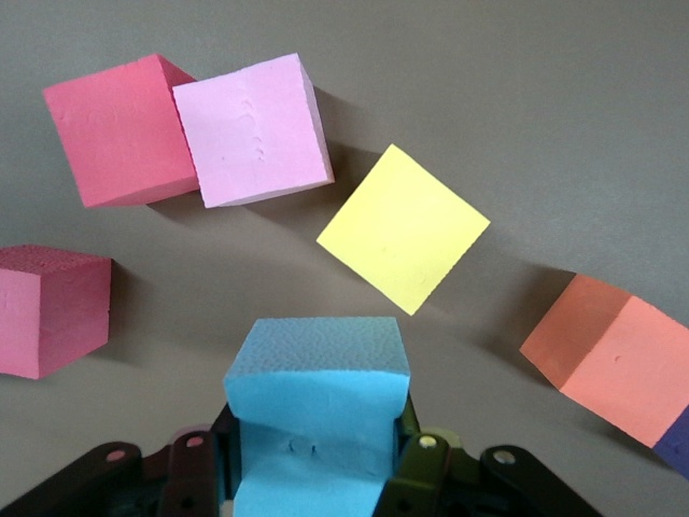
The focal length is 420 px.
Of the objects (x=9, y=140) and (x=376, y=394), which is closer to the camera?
(x=376, y=394)

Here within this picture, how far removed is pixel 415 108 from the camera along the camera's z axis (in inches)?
9.93

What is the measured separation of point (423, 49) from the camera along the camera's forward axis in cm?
24.6

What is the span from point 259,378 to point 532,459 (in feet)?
0.256

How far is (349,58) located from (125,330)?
0.230m

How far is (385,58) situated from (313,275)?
0.457 feet

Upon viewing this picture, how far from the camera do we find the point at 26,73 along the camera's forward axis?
0.259 metres

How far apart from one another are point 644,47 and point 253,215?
0.253 meters

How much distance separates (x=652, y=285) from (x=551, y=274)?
65 millimetres

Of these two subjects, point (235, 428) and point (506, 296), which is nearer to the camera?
point (235, 428)

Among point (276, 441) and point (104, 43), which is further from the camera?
point (104, 43)

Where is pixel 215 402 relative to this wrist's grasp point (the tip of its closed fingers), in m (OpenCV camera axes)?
(-0.081, 0.035, 0.125)

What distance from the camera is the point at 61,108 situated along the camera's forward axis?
0.665ft

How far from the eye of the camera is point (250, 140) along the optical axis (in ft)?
0.659

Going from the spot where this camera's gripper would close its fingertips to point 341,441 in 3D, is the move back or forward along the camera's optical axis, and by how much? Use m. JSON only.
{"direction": "back", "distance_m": 0.035}

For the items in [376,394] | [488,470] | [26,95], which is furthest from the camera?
[26,95]

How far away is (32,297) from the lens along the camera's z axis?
219 mm

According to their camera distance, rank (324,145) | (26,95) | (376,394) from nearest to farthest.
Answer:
1. (376,394)
2. (324,145)
3. (26,95)

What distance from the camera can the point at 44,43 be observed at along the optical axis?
256mm

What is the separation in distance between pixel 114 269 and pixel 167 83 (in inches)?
5.43

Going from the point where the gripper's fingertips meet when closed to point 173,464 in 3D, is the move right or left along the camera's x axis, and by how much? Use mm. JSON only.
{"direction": "left", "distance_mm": 33}

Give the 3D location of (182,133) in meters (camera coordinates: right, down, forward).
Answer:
(-0.080, -0.063, 0.202)

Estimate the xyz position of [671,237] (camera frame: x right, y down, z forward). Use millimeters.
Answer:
(201, -16, 258)

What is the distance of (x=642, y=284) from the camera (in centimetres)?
26.3

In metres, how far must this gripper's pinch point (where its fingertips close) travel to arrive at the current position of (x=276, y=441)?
0.037

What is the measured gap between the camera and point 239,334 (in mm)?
280

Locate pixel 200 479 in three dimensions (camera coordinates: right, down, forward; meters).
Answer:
(-0.033, 0.048, 0.092)
